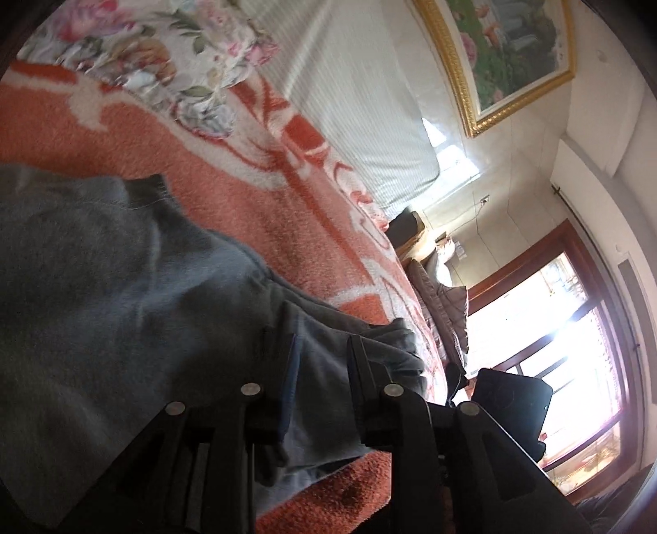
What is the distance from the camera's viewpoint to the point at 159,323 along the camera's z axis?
0.390 feet

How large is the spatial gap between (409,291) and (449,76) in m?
0.874

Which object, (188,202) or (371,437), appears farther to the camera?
(188,202)

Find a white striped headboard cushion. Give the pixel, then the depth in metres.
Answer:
[361, 103], 0.518 metres

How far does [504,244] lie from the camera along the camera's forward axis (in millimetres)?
1917

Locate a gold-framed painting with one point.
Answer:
(513, 54)

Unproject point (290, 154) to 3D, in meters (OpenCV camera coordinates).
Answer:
(-0.063, -0.236, 0.445)

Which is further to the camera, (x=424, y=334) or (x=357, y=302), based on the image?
(x=424, y=334)

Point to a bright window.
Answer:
(554, 349)

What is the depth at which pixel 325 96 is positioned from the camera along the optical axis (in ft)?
1.525

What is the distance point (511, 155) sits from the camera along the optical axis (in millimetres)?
1213

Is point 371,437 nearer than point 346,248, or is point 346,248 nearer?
point 371,437

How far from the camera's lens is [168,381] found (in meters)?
0.113

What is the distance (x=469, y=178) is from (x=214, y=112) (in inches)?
60.46

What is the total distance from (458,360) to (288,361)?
4.634 ft

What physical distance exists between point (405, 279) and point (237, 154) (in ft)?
2.081

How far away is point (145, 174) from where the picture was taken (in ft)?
0.531

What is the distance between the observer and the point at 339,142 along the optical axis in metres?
0.597

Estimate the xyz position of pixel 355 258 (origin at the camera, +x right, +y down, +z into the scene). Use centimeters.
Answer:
(6.0, -3.5, 47.4)

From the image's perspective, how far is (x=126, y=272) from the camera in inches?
3.96
